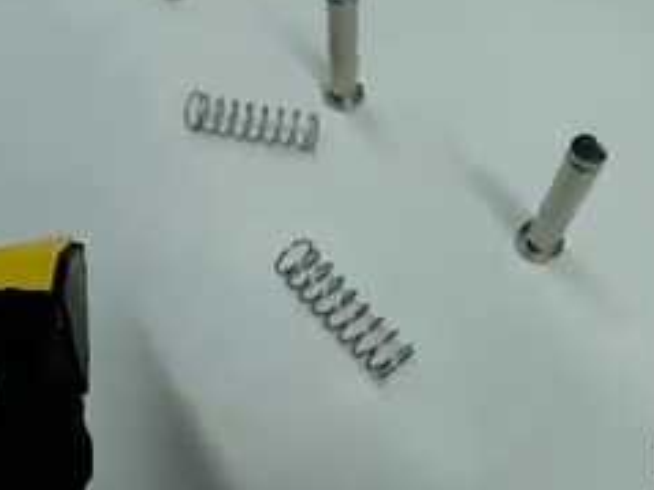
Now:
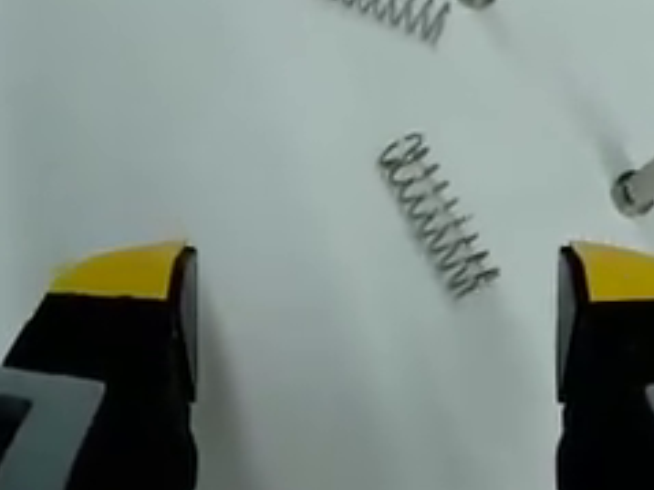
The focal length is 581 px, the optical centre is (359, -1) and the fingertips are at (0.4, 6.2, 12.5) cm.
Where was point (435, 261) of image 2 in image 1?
[349, 350]
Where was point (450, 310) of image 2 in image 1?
[376, 392]
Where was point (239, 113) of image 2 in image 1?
[144, 253]
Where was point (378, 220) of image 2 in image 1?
[289, 322]
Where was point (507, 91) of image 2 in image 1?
[389, 180]
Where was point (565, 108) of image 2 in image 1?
[452, 178]
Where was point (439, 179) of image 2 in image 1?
[335, 275]
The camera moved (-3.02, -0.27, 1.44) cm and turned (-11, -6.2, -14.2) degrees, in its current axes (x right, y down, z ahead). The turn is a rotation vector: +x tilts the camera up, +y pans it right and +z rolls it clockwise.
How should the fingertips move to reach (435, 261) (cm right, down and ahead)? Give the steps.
Match in image 1: (349, 350)
Lens distortion: too large to triangulate
Depth by eye ≈ 15.8 cm
Right of the camera ≈ 2.2 cm
Down from the camera ≈ 7.7 cm
From the fingertips = (right, down, depth) - fingertips = (2.2, 7.7, 15.8) - (0.4, 6.2, 12.5) = (1.8, 1.5, 3.3) cm
Would the fingertips close on that exact spot? no
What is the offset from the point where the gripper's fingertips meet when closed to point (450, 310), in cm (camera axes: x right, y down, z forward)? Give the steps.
Match in image 1: (376, 392)
Lens distortion: too large to triangulate
Depth by eye ≈ 14.8 cm
Right of the camera ≈ 2.6 cm
Down from the camera ≈ 8.9 cm
From the fingertips = (right, down, depth) - fingertips = (2.6, 8.9, 14.8) - (0.4, 6.2, 12.5) = (2.2, 2.7, 2.3) cm
Would the fingertips close on that exact spot? no
